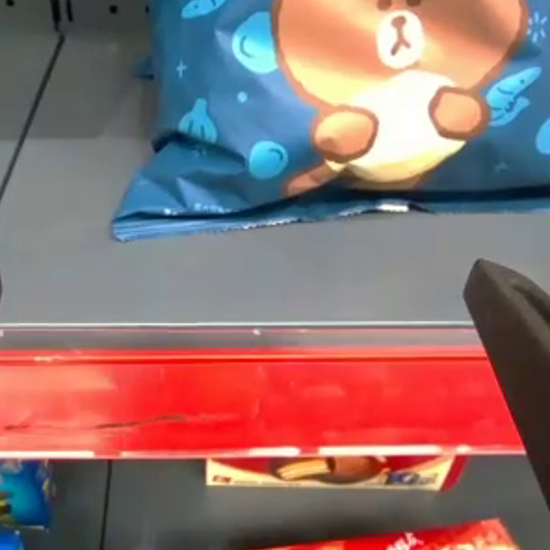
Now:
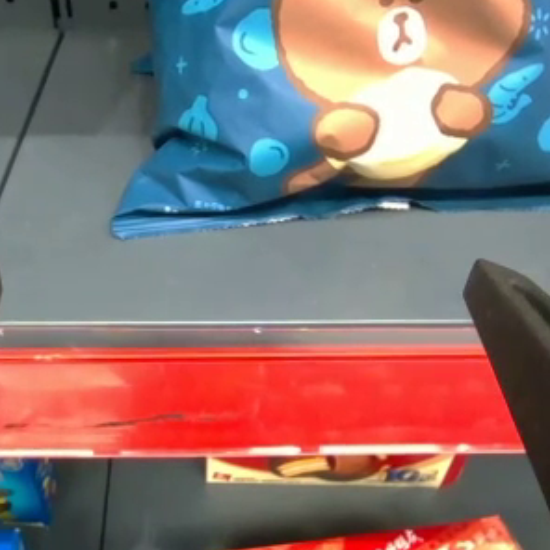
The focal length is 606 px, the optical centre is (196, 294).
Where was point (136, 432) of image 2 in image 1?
[136, 433]
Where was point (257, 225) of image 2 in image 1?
[256, 228]
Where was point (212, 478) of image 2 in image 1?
[212, 481]
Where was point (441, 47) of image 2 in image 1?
[439, 50]
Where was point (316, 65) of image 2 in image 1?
[316, 69]
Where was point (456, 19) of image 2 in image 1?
[453, 23]
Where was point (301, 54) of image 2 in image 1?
[301, 58]
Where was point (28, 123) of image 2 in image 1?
[28, 127]
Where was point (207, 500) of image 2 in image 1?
[207, 503]
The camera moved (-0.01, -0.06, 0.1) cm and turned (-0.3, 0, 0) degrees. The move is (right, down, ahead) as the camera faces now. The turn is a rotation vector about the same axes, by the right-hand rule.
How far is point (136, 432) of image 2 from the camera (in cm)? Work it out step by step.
Match in image 1: (136, 433)
Lens distortion: small
Corrected for the turn = (136, 433) rotated by (0.3, 0, 0) degrees = (136, 430)
Disparity in y = 430 - 432 = -2 px, too small to triangulate
Estimated depth ≈ 21.5 cm
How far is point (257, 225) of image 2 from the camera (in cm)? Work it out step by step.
Match in image 1: (256, 228)
Lens distortion: small
Corrected for the turn = (256, 228) rotated by (0.3, 0, 0) degrees = (256, 225)
Disparity in x = 256 - 257 = -1 px, too small to triangulate
Estimated depth ≈ 25.2 cm
